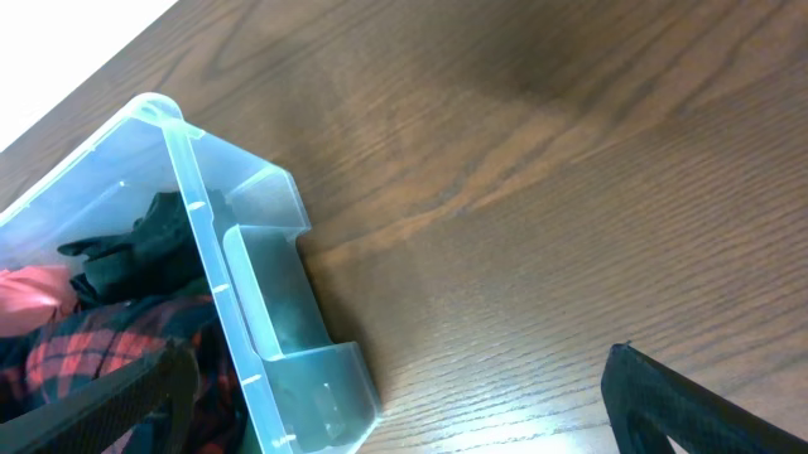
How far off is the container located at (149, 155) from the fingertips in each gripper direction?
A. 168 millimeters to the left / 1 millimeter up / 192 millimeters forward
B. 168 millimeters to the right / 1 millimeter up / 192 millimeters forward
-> A
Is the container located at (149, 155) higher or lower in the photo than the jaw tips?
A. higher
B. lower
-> A
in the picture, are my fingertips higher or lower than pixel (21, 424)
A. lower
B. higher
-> B
